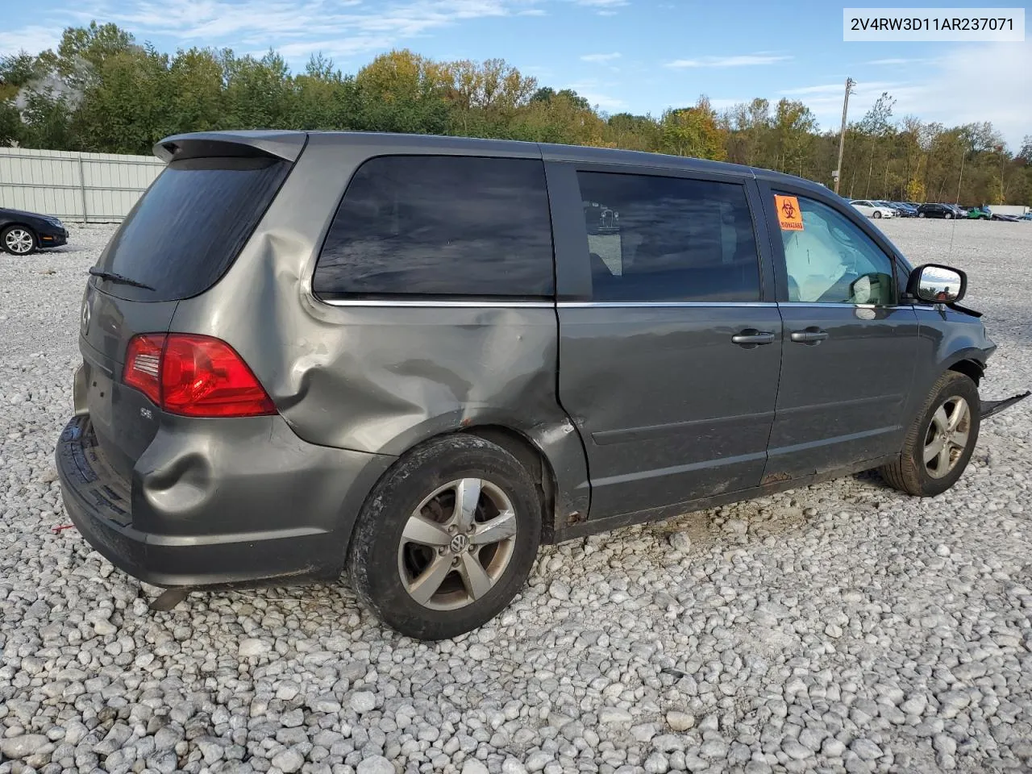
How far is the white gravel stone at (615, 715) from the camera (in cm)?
280.7
